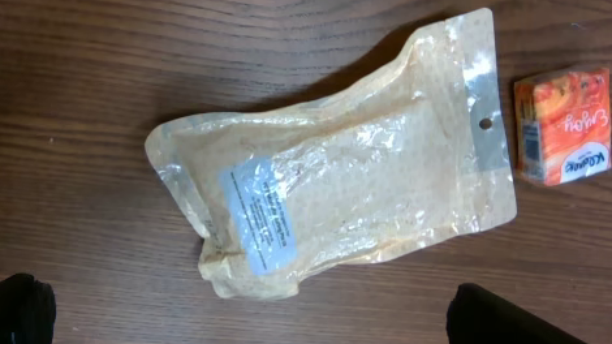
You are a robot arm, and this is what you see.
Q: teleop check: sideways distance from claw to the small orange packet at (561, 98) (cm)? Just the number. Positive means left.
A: -21.1
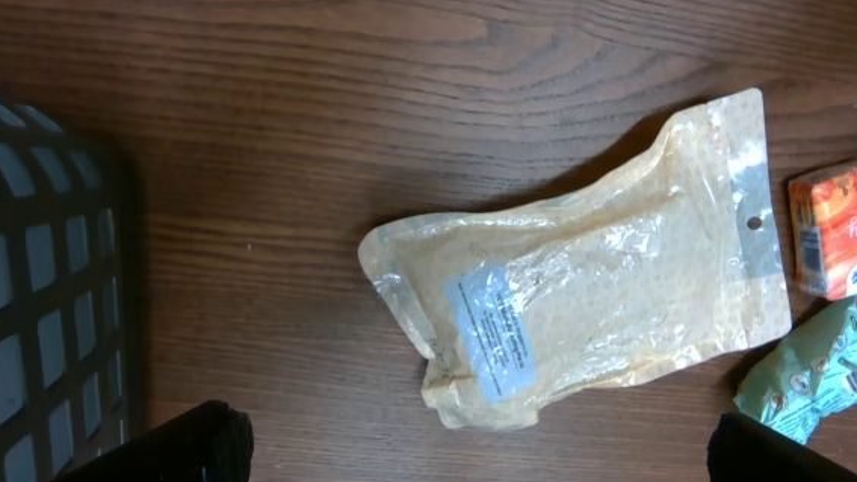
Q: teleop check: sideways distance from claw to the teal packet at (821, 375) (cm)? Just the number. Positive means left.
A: -21.1
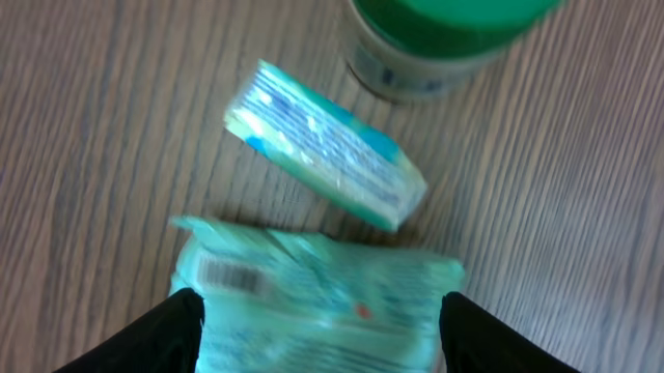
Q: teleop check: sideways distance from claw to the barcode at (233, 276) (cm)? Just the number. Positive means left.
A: 4.2
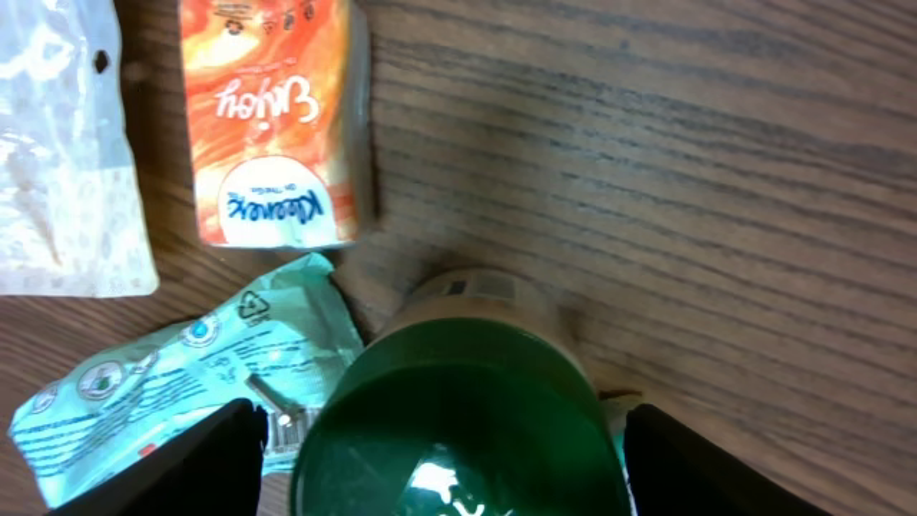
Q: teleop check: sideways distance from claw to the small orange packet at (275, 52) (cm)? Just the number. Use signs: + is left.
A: 5.1
